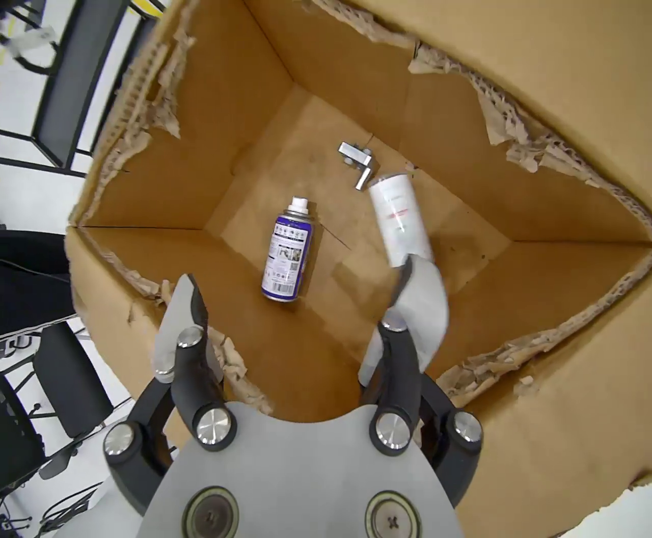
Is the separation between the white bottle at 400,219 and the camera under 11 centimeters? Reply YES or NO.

NO

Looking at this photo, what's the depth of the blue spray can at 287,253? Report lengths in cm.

~26.6 centimeters

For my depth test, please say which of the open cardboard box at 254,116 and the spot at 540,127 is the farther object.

the open cardboard box at 254,116

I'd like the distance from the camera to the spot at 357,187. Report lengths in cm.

~26.1 centimeters

